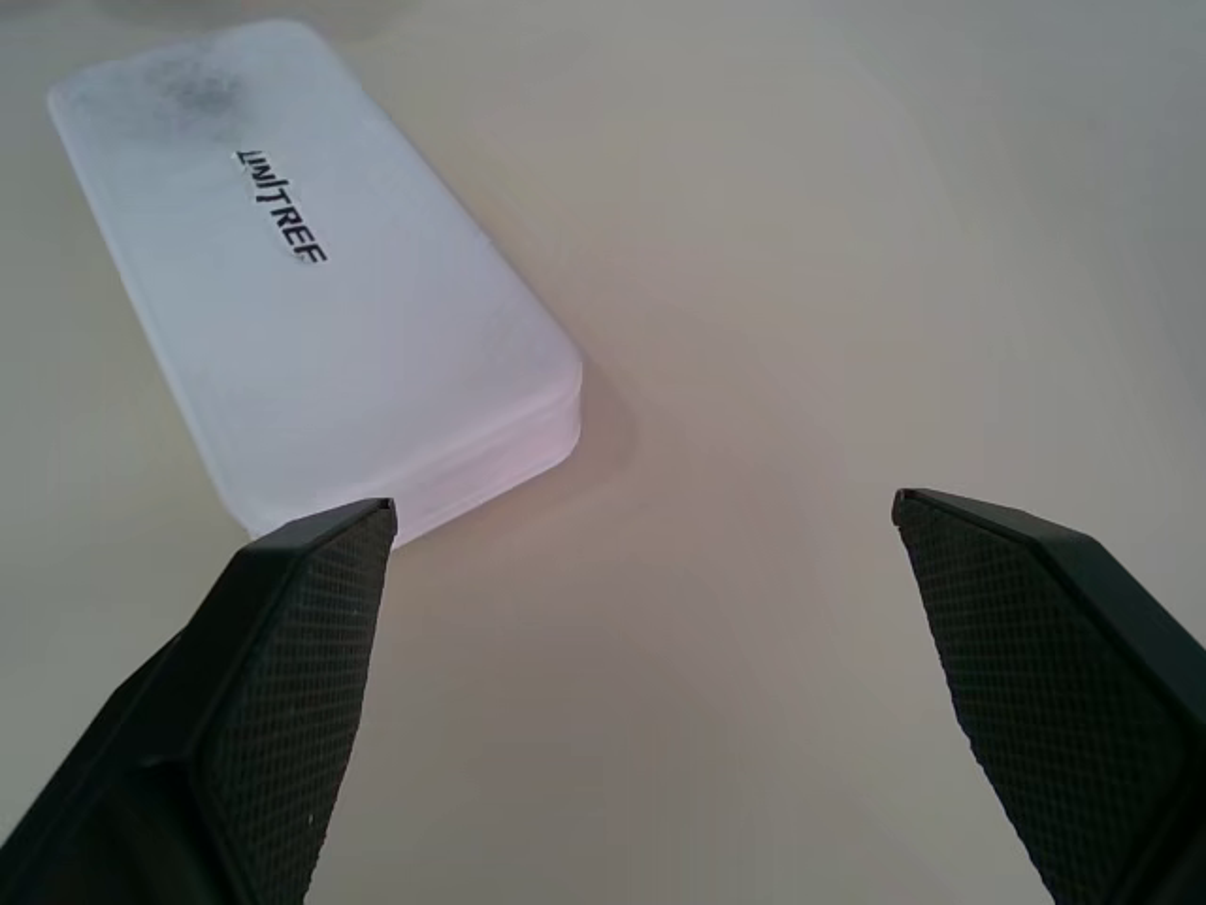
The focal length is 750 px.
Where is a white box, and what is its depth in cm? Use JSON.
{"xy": [353, 349], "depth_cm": 14.7}
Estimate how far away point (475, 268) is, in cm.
16.0
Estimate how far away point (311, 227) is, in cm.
16.4
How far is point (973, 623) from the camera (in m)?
0.083
